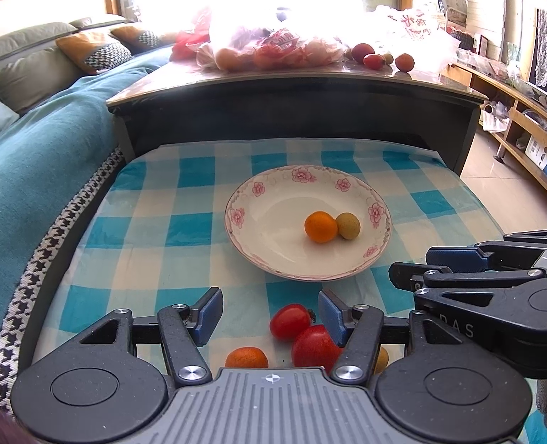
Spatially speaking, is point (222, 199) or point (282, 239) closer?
point (282, 239)

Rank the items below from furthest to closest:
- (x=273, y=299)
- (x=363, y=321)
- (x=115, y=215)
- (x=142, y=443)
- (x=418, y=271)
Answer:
(x=115, y=215) > (x=273, y=299) > (x=418, y=271) > (x=363, y=321) > (x=142, y=443)

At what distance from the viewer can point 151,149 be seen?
0.381 meters

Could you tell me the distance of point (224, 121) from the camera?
1.205 feet

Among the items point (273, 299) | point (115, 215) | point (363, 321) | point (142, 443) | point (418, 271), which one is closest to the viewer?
point (142, 443)

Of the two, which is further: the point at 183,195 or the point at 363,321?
the point at 183,195

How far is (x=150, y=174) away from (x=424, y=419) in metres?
0.421

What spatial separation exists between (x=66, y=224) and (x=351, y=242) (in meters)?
0.336

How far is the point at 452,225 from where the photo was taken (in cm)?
29.9

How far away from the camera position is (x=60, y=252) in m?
0.235

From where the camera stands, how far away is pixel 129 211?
0.325 meters

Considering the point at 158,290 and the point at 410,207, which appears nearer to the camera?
the point at 158,290

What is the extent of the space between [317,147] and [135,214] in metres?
0.285

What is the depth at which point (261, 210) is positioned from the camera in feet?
1.045

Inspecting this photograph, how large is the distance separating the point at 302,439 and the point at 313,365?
0.155m

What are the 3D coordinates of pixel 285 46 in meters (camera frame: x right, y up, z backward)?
(0.017, 0.241, -0.307)

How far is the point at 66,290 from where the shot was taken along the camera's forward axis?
223 mm

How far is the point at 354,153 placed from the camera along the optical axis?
410 mm

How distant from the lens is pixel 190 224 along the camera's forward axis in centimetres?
31.6

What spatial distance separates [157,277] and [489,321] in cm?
27.5

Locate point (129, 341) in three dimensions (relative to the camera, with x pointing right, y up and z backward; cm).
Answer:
(-4.6, -3.8, -6.9)

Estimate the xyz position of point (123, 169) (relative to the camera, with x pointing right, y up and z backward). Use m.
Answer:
(-0.238, 0.086, -0.370)

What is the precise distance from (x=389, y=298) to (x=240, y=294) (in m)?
0.147
